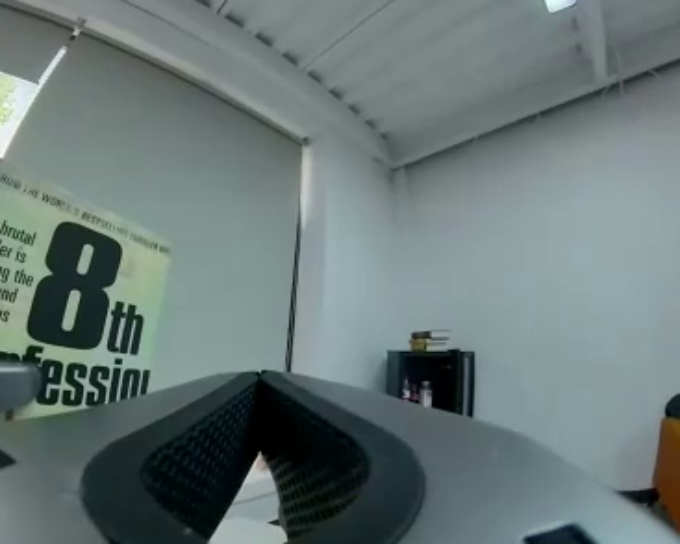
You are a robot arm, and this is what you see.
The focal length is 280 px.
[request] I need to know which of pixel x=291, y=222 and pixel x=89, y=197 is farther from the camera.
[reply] pixel x=291, y=222
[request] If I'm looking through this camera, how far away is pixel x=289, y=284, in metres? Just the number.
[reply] 1.88
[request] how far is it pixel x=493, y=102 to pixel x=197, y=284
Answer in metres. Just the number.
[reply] 2.75
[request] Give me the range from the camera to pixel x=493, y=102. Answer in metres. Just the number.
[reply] 2.17
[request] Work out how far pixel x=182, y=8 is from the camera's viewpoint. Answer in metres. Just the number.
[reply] 1.03
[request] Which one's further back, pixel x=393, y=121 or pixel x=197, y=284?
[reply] pixel x=393, y=121
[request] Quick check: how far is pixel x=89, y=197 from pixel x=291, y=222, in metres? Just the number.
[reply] 1.31
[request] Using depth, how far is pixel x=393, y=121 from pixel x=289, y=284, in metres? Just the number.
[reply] 1.79
